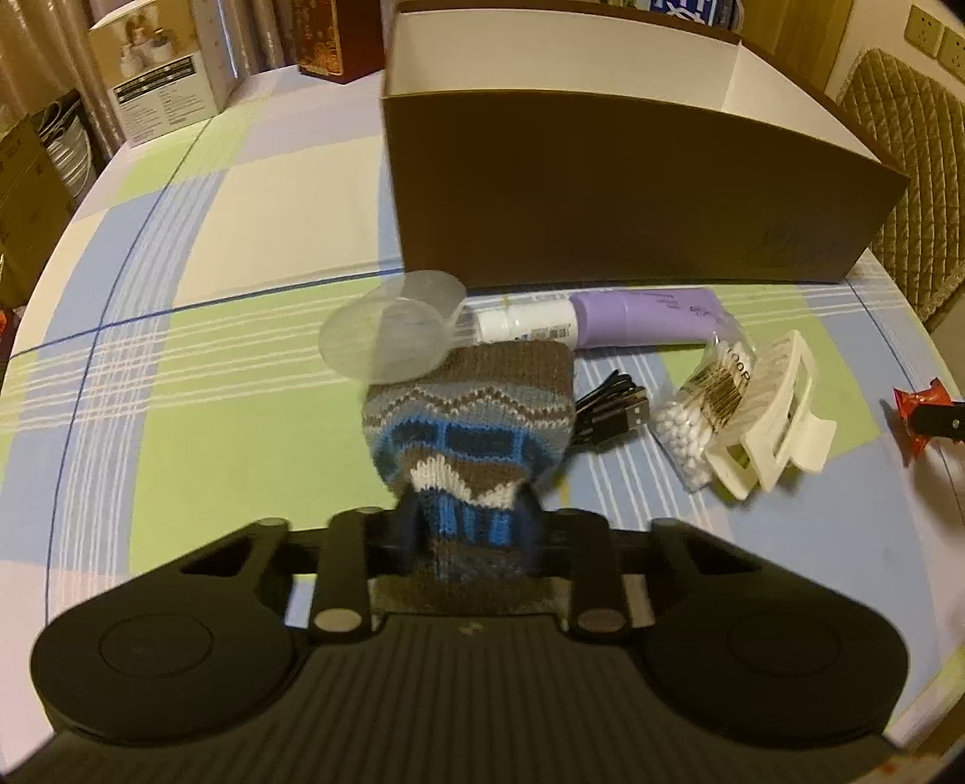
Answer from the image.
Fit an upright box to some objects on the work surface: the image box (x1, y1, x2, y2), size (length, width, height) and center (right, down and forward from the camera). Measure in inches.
1. cotton swab pack: [704, 330, 837, 500]; [3.2, 2.2, 2.0]; [5.5, 0.8, 7.2] in
2. purple tube: [570, 288, 736, 349]; [4.0, 1.4, 1.1]; [3.7, -1.6, 9.0] in

